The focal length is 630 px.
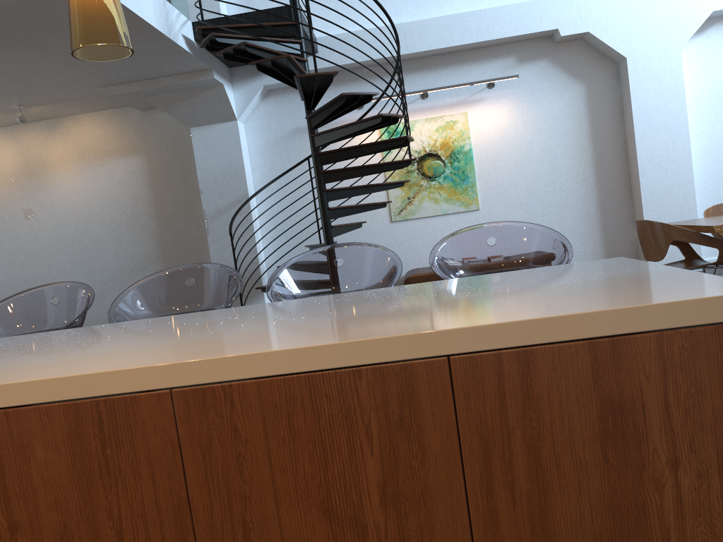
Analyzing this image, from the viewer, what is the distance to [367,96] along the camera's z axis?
5.61 m

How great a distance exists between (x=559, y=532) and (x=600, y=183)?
703 centimetres

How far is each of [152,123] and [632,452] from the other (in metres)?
7.84

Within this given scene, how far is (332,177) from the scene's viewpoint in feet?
20.9

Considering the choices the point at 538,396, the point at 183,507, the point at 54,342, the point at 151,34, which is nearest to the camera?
the point at 538,396

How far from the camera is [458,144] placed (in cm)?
768

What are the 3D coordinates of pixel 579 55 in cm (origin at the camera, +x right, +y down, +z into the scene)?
(260, -258, 748)

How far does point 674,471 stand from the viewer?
1.19 metres

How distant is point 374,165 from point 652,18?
146 inches

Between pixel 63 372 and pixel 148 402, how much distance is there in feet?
0.68

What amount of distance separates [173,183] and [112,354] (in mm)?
6947

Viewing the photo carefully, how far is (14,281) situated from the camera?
27.4ft

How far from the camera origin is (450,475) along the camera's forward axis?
4.03 feet

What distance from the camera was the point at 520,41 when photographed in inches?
296

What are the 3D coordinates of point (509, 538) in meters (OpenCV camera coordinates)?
(0.29, 0.52, 1.23)

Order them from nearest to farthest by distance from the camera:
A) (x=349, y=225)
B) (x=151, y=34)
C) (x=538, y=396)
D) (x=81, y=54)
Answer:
(x=538, y=396)
(x=81, y=54)
(x=151, y=34)
(x=349, y=225)

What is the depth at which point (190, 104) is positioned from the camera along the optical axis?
740cm

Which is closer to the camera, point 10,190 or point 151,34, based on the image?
point 151,34

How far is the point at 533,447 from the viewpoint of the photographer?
3.97 ft

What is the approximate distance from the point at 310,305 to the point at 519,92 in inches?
254

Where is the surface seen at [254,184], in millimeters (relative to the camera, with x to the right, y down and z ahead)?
(-1360, -1099, 7958)

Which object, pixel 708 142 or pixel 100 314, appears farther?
pixel 100 314
